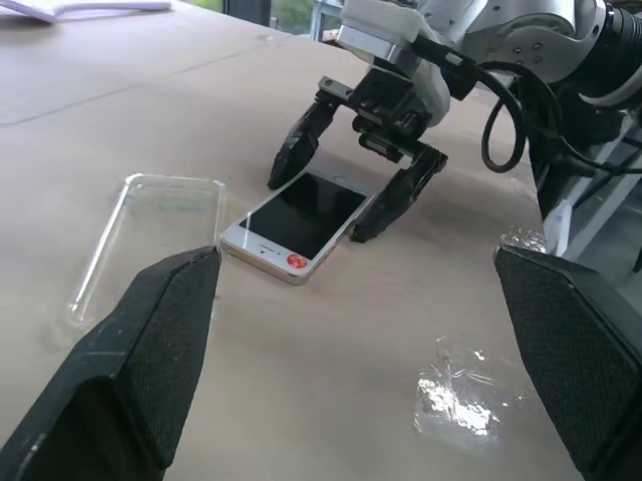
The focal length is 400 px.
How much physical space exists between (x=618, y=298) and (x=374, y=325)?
134 mm

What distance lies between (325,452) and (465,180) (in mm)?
268

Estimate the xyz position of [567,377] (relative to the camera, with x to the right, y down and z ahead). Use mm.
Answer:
(45, 25, 71)

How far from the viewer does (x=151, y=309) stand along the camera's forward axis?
0.214 feet

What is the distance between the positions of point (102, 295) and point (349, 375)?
0.376ft

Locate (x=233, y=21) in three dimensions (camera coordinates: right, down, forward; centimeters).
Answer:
(-15.2, -38.0, 67.5)

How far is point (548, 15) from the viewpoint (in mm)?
230

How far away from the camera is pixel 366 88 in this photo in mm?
250

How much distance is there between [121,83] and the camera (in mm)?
365

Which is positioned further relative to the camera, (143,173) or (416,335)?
(143,173)

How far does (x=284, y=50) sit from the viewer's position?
1.884 ft

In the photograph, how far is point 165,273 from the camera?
0.075m

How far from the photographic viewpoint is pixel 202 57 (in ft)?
1.550

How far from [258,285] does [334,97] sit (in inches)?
5.64

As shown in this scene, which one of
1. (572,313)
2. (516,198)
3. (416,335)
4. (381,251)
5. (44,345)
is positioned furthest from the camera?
(516,198)

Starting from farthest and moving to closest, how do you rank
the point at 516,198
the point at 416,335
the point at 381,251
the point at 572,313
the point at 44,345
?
1. the point at 516,198
2. the point at 381,251
3. the point at 416,335
4. the point at 44,345
5. the point at 572,313

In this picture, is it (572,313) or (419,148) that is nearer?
(572,313)

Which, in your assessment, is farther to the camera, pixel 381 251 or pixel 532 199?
pixel 532 199

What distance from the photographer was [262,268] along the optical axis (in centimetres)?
21.2

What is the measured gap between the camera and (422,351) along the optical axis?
187 mm

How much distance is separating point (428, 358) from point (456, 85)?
7.15 inches

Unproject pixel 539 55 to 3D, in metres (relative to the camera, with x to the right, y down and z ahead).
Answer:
(0.141, -0.121, 0.253)

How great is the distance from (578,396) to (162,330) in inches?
2.88
